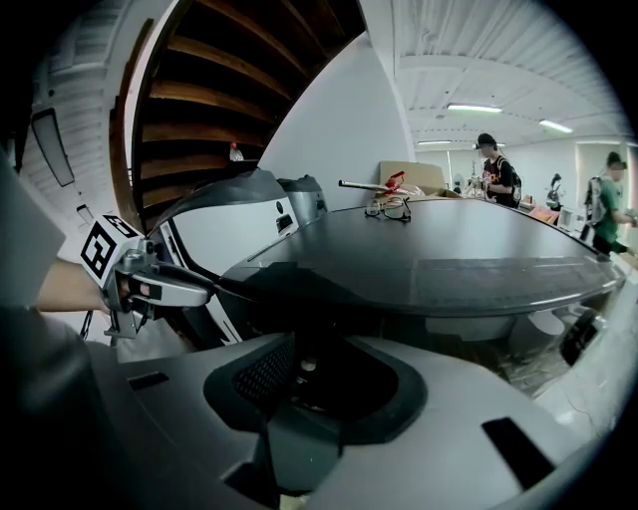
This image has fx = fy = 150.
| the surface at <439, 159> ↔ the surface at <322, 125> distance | 6665 mm |
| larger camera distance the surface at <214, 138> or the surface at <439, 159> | the surface at <439, 159> |
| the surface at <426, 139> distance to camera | 3905 mm |
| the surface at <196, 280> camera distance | 200 mm |
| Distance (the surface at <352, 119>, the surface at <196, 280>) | 1637 mm |
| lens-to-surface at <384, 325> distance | 100 mm |
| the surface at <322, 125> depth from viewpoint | 1152 mm |
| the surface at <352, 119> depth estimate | 1063 mm |
